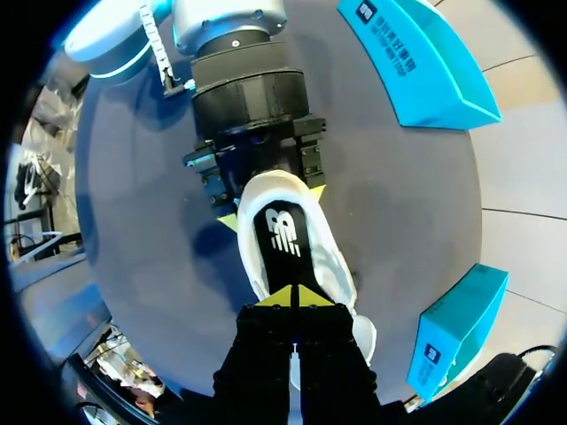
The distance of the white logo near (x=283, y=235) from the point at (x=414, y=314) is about 14.2 inches.
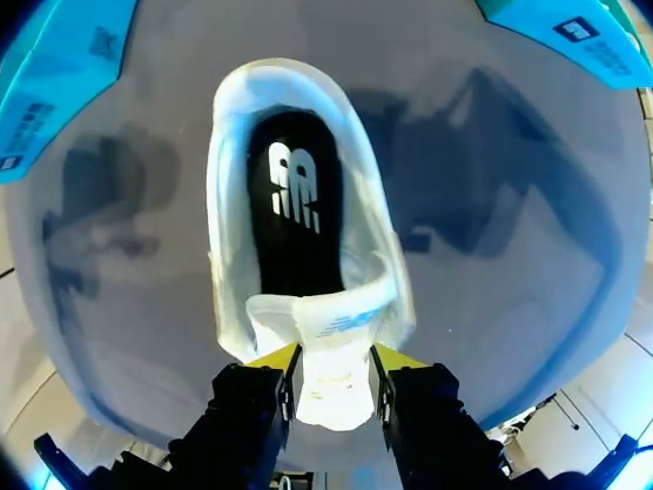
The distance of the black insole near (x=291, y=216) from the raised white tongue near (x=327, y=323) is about 3.2 inches.
